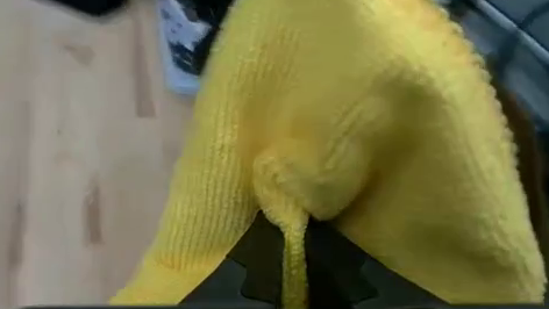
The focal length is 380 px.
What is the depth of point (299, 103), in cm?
9.3
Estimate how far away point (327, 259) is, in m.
0.072
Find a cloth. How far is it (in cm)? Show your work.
Position in the image: (350, 134)
Edges: (196, 106), (535, 241)
Span in the image = √((535 − 196)² + (241 − 106)²) = 365 px
Real span ≈ 8.5 cm
Distance from the camera = focal length × real span / span in the image = 380 × 8.5 / 365 = 8.8 cm
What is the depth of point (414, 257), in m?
0.087
